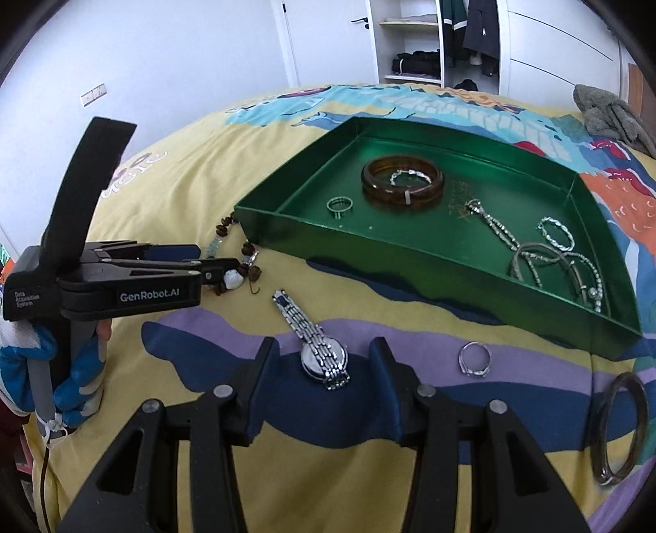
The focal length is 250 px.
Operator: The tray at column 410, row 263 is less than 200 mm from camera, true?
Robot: Yes
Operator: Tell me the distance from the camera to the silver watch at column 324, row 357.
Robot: I'd say 119 mm.
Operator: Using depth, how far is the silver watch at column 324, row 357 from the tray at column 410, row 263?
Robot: Roughly 65 mm.
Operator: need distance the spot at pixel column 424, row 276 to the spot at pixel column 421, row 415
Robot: I get 78 mm.
